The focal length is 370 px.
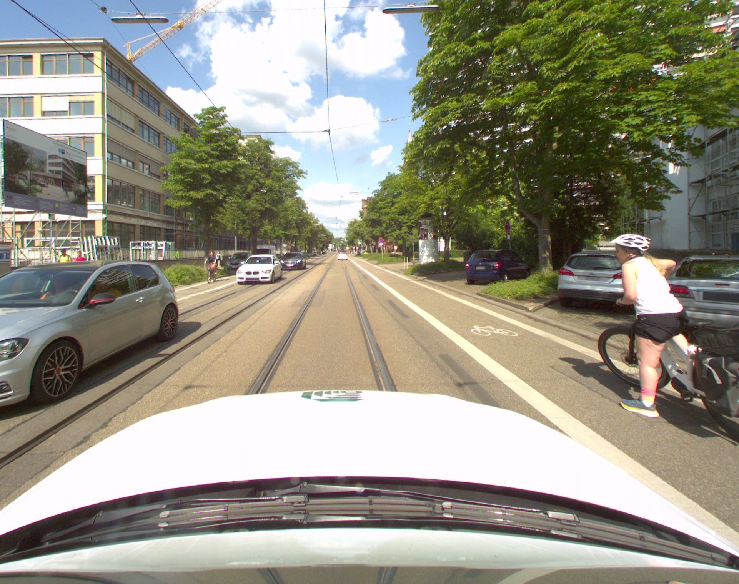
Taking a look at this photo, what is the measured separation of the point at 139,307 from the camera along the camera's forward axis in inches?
203

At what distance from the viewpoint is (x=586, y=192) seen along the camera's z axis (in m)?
18.3

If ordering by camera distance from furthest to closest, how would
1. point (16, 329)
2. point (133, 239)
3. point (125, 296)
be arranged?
point (133, 239)
point (125, 296)
point (16, 329)

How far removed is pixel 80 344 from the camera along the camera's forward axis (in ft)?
13.2

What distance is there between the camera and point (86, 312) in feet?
13.7

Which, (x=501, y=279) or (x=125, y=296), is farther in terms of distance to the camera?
(x=501, y=279)

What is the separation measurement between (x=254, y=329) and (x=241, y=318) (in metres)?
1.37

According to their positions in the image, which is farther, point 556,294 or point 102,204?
point 102,204

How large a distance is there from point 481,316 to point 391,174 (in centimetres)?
3945

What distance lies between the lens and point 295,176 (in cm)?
3604

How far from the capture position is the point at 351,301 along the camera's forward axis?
1114 centimetres

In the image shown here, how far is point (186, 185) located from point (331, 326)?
1817cm

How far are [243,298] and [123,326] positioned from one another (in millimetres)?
7223

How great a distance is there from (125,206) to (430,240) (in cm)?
3509

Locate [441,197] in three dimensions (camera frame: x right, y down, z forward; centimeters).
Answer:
(454, -607, 2418)

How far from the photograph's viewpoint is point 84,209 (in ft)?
58.5

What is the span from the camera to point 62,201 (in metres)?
16.2

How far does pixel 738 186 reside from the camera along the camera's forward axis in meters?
21.1

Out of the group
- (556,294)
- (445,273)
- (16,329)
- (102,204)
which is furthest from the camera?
(102,204)

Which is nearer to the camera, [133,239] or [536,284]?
[536,284]

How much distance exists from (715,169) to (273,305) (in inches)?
1083

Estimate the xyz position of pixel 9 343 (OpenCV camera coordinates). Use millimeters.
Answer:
(-3600, 526, 3428)

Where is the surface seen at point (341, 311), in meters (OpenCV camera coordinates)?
(-0.74, 0.47, 9.38)
